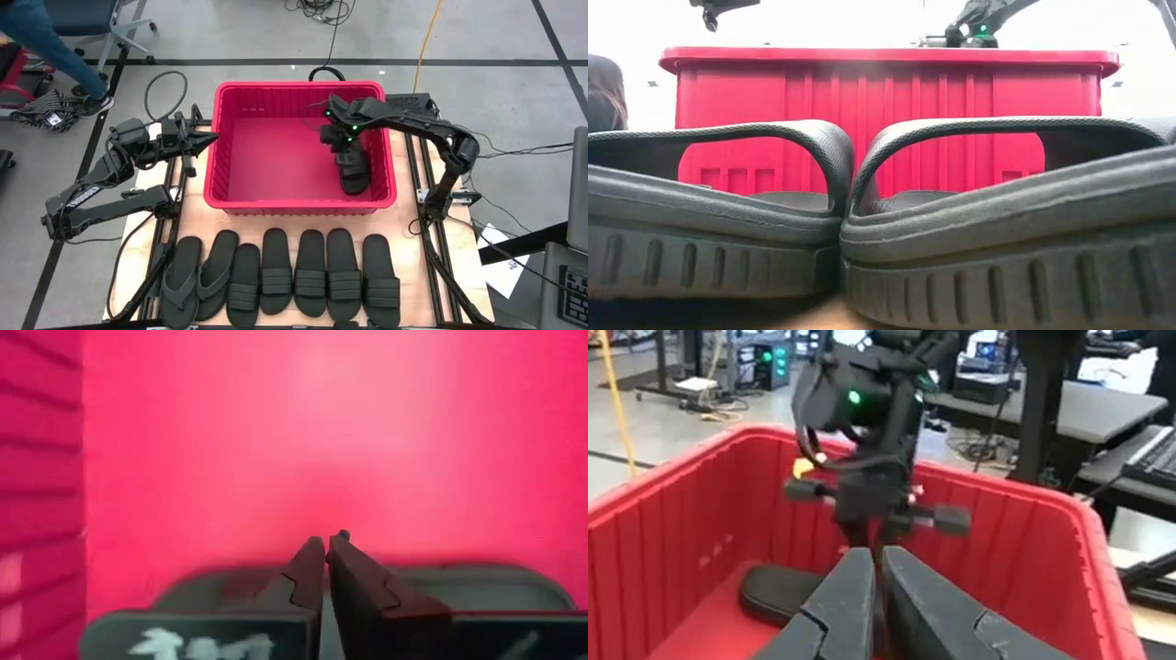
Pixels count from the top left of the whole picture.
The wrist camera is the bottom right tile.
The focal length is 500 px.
From the viewpoint of this photo, pixel column 1018, row 539 is 24 inches away.
The 3D distance between pixel column 733, row 393 and pixel column 1080, row 557 comes to 167 inches.
The camera depth at the bin located at column 994, row 564 is 24 inches.
The camera depth at pixel column 769, row 525 is 26 inches.
From the viewpoint of this photo, pixel column 733, row 393 is 170 inches away.
The straight-line distance between the bin located at column 994, row 564 and pixel column 1019, row 657 is 23 inches.
